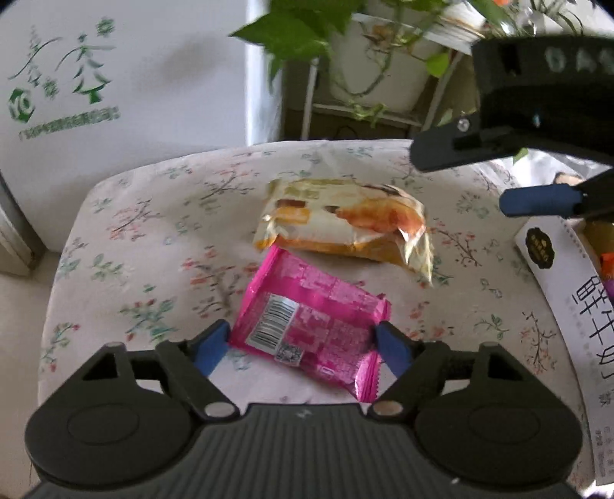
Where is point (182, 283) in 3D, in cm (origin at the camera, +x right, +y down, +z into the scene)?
(-8.0, 1.7, 17.6)

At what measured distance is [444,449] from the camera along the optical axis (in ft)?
0.140

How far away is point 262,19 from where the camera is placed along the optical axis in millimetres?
151

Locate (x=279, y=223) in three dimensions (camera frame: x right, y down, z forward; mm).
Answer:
(-15, -21, 170)

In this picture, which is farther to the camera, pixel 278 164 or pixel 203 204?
pixel 278 164

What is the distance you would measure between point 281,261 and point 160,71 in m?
0.226

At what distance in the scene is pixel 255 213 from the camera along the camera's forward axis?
0.225 meters

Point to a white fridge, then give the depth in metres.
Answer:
(96, 96), 0.212 metres

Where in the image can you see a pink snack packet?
(311, 322)

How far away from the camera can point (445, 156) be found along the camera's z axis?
8.5cm

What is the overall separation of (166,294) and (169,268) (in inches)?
0.86

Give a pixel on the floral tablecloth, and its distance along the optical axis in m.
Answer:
(161, 238), 0.200 m

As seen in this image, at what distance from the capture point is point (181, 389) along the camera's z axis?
0.217ft

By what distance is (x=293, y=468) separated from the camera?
42 mm

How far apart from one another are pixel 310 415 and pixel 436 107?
558 millimetres

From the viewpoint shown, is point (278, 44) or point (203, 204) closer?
point (278, 44)

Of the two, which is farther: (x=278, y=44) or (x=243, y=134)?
(x=243, y=134)

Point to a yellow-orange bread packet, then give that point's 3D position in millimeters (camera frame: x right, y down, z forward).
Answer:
(345,222), at (24, -20, 163)

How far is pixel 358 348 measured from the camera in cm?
13.7

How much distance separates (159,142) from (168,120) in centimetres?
3.2

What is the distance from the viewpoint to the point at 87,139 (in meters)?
0.254
